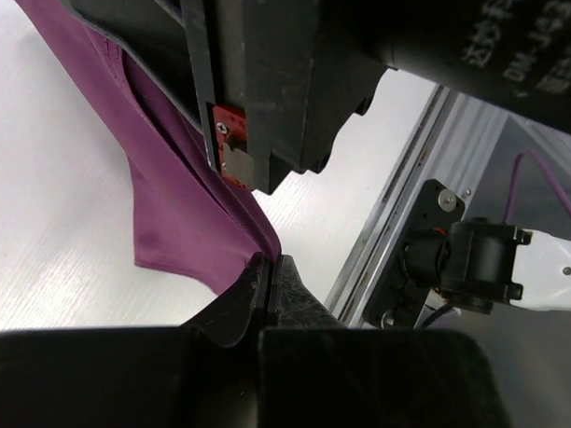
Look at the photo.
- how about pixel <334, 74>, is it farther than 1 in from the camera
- Yes.
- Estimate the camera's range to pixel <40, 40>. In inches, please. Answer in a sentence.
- The camera is 12.3 in from pixel <40, 40>.
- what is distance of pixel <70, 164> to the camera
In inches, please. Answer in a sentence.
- That's 12.5 in.
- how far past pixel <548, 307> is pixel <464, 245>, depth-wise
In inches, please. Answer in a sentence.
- My estimate is 2.1 in.
